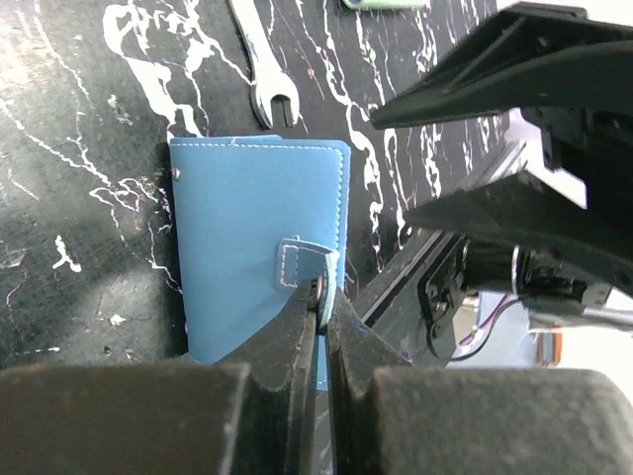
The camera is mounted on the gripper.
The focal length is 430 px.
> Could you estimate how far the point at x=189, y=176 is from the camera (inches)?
roughly 7.3 inches
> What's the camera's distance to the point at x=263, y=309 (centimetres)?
roughly 18.3 centimetres
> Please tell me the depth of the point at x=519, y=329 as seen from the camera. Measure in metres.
roughly 0.689 metres
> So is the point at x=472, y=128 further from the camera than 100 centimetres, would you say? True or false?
false
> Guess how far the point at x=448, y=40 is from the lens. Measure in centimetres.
roughly 43.9 centimetres
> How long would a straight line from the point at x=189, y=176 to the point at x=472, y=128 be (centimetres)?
roughly 40.9 centimetres
